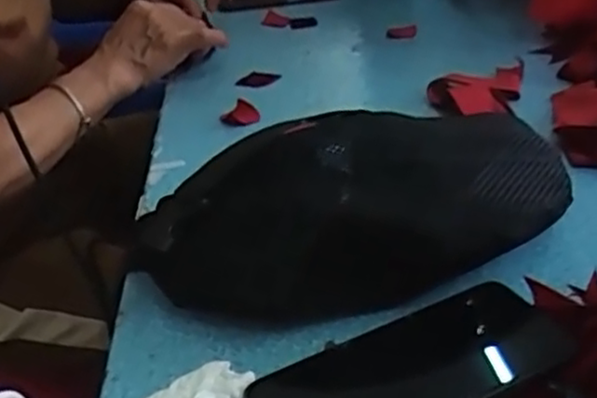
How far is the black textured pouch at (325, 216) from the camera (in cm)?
44.8
